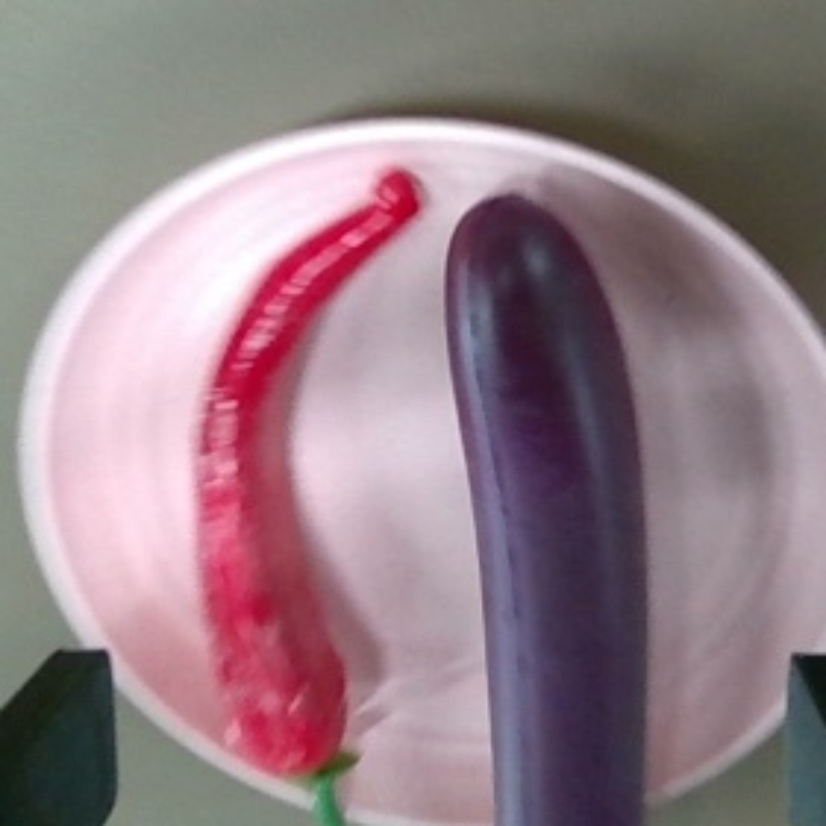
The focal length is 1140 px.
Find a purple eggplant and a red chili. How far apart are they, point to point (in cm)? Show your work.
Purple eggplant: pixel (554, 530), depth ~ 24.4 cm
Red chili: pixel (260, 468), depth ~ 27.4 cm
Difference in the image plane ~ 7.0 cm
Depth difference = 27.4 - 24.4 = 3.0 cm
Distance = sqrt(difference in the image plane**2 + depth difference**2) = sqrt(7.0**2 + 3.0**2) = 7.6 cm
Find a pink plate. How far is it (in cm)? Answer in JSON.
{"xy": [751, 468], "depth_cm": 27.1}
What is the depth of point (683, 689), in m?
0.293
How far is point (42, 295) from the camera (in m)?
0.281
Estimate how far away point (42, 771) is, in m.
0.128
